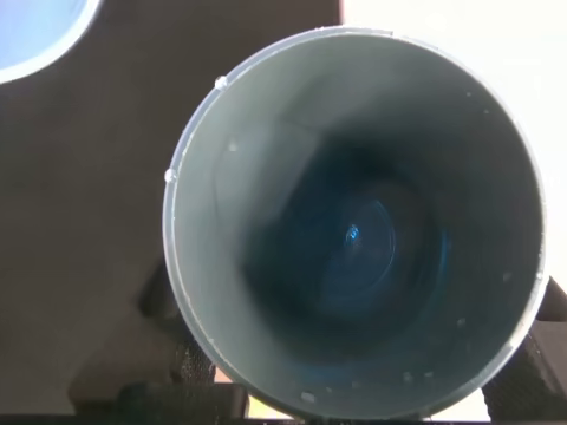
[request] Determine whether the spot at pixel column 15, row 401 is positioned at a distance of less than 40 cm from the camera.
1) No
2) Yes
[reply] 2
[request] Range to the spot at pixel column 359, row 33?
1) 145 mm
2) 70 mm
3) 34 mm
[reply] 2
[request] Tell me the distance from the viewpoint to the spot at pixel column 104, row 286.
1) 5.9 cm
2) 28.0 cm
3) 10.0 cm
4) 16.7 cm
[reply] 2
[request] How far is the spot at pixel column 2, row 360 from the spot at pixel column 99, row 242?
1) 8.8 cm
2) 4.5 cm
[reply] 1
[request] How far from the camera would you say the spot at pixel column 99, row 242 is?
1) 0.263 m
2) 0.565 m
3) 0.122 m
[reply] 1
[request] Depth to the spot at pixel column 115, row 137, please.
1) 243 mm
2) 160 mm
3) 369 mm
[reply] 1
